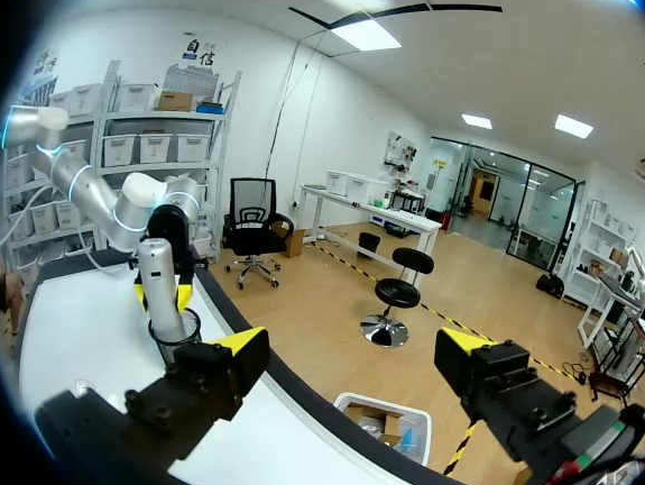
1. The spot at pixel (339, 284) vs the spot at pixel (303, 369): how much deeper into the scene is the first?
approximately 1.00 meters
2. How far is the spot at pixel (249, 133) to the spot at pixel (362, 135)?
approximately 2.01 meters
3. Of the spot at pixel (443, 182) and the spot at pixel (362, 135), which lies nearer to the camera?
the spot at pixel (362, 135)
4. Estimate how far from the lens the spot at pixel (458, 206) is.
approximately 4.91 meters
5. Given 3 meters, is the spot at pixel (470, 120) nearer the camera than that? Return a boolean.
false
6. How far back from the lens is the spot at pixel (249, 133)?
approximately 2.32 meters
